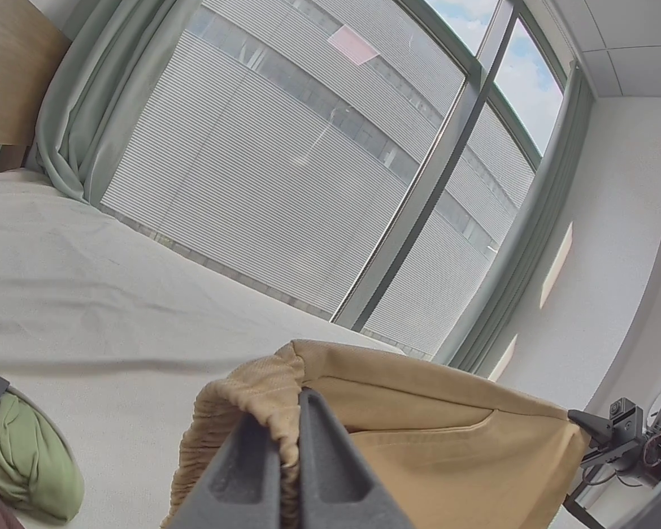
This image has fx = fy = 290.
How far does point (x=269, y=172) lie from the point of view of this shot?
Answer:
Seen from the camera, point (x=269, y=172) lies at a depth of 1.20 meters.
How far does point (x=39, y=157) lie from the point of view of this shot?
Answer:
Seen from the camera, point (x=39, y=157) lies at a depth of 0.61 meters.
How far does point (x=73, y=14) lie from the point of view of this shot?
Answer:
Seen from the camera, point (x=73, y=14) lies at a depth of 0.49 meters.
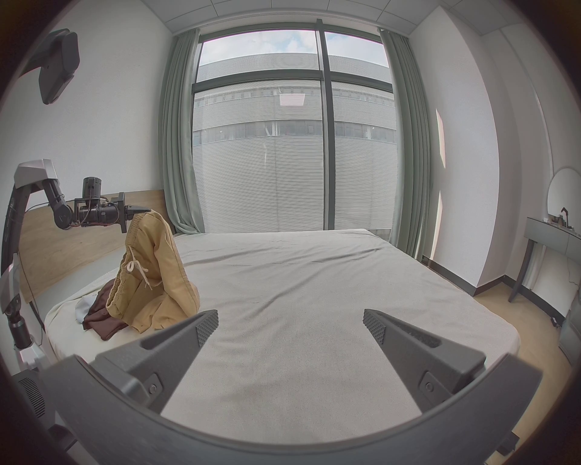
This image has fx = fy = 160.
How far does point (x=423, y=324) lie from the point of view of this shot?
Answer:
Seen from the camera, point (x=423, y=324) lies at a depth of 0.35 meters.
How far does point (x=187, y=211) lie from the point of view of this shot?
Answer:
Seen from the camera, point (x=187, y=211) lies at a depth of 1.38 meters.
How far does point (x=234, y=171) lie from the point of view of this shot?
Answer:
Seen from the camera, point (x=234, y=171) lies at a depth of 1.47 meters.
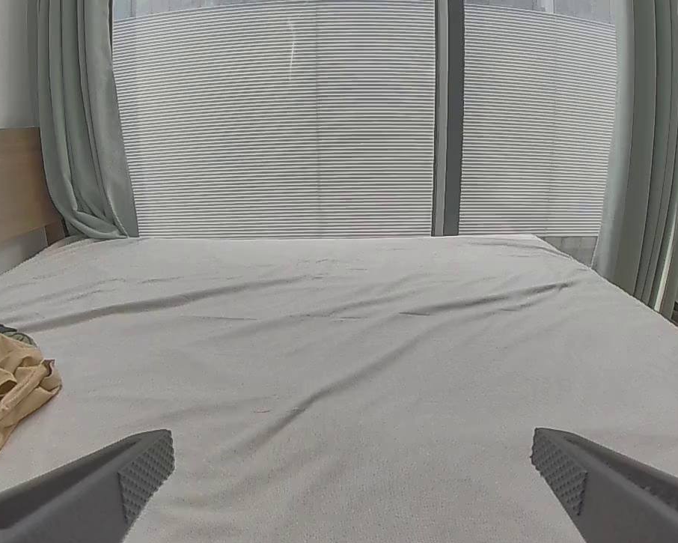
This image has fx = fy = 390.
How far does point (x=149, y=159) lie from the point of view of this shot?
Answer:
Seen from the camera, point (x=149, y=159) lies at a depth of 1.52 meters.
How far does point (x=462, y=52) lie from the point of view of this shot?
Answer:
Seen from the camera, point (x=462, y=52) lies at a depth of 1.27 meters.
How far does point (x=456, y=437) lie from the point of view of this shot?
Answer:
Seen from the camera, point (x=456, y=437) lies at a depth of 0.49 meters.
